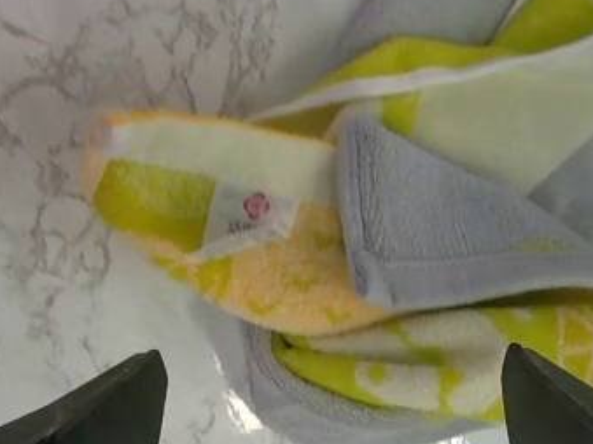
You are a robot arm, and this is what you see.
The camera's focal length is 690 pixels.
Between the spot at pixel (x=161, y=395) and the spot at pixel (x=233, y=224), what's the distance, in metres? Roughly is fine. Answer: 0.09 metres
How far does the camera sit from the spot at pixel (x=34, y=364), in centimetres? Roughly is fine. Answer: 25 centimetres
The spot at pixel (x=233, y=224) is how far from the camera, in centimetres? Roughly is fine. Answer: 23 centimetres
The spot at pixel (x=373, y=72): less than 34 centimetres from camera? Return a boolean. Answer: True
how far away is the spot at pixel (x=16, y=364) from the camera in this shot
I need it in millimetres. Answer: 244 millimetres
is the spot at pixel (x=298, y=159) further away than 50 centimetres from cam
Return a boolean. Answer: False
